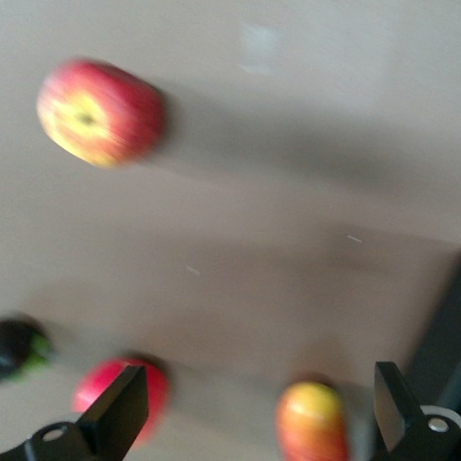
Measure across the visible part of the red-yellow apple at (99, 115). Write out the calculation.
Physical size ≈ 6.6 cm
Edges: (78, 158), (122, 70)
Size in pixels = √((122 − 78)² + (158 − 70)²) = 98 px
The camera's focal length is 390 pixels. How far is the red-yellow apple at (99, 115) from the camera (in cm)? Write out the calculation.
Depth = focal length × physical size / size in pixels = 390 × 6.6 / 98 = 26.3 cm
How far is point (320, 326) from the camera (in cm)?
34.8
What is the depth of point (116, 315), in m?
0.376
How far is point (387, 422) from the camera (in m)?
0.131
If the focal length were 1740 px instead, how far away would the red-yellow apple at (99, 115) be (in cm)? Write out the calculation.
Depth = focal length × physical size / size in pixels = 1740 × 6.6 / 98 = 117.2 cm
